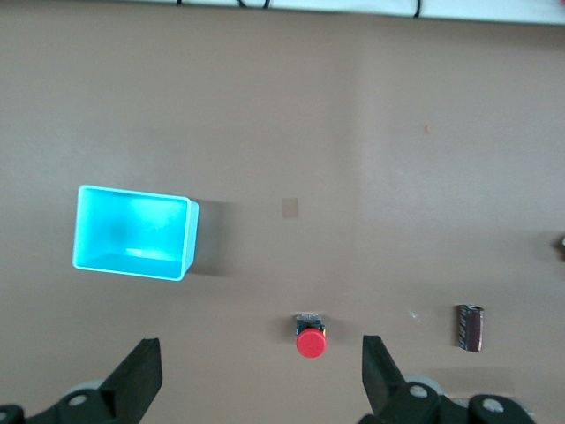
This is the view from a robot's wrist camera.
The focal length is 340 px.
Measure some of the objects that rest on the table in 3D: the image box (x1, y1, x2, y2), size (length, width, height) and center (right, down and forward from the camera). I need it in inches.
1. blue plastic bin: [72, 186, 199, 281]; [6.1, 4.3, 2.7]; [-7.6, 1.1, 18.6] in

